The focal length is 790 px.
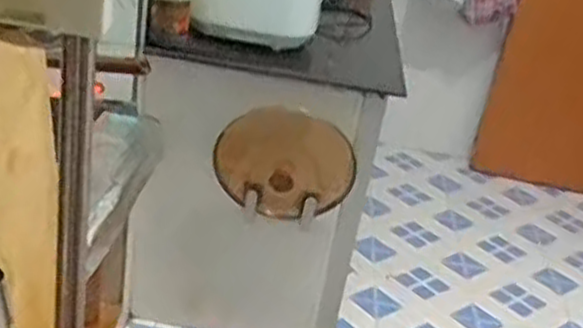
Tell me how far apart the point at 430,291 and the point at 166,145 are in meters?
1.059

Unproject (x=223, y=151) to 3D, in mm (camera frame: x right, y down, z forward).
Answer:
(-162, -30, 1876)

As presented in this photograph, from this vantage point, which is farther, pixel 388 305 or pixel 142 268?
pixel 388 305

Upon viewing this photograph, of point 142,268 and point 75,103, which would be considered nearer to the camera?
point 75,103

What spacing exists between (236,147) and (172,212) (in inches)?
10.09

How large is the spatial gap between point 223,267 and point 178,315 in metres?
0.191

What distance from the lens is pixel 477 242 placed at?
9.402 feet

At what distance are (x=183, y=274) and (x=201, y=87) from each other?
0.539 m

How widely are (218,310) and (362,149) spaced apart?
58.2 centimetres

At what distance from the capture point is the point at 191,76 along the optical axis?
176.9cm

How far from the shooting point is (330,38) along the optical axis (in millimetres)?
2365

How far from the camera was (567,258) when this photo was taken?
9.214ft

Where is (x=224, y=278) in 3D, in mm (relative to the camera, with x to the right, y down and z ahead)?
(-175, 300, 2058)

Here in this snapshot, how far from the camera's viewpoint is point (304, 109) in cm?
177.1

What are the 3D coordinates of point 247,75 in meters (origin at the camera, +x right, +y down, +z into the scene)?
(-0.096, -0.193, 1.730)

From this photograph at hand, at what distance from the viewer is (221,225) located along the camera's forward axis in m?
1.984

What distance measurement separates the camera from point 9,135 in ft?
1.998

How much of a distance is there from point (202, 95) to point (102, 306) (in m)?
0.580

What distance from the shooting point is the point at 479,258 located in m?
2.716

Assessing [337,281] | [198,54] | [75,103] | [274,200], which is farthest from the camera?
[337,281]

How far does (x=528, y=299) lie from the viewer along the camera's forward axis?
2491 millimetres

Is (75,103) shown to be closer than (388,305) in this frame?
Yes

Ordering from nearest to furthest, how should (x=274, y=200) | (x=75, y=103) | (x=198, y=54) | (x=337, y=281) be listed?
(x=75, y=103) < (x=198, y=54) < (x=274, y=200) < (x=337, y=281)
